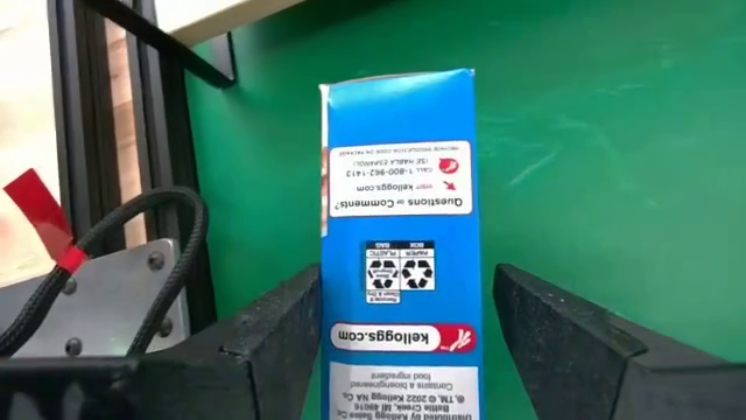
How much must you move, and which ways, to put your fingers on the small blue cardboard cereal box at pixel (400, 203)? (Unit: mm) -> left 4 mm, up 27 mm, back 11 mm
